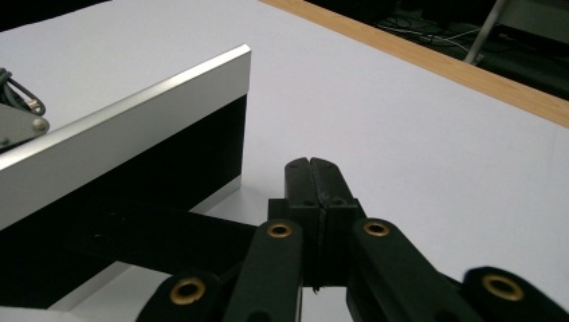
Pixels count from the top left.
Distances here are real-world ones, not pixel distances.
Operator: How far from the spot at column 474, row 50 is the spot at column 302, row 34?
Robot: It comes to 151 cm.
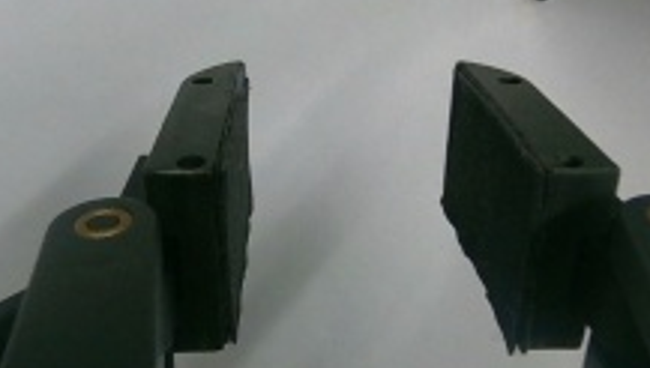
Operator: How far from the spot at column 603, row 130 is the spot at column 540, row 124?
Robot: It comes to 8 cm.
